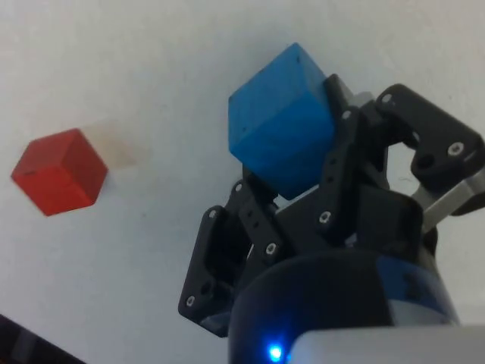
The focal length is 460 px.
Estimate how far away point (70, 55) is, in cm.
35.7
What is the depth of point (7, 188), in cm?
45.6
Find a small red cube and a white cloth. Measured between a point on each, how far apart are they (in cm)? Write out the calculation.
Small red cube: at (61, 172), depth ≈ 37.1 cm
White cloth: at (152, 68), depth ≈ 36.2 cm
Difference across the image ≈ 11.0 cm
Depth difference = 37.1 − 36.2 = 0.9 cm
Total distance = √(difference across the image² + depth difference²) = √(11.0² + 0.9²) = 11.0 cm
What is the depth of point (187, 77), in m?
0.366
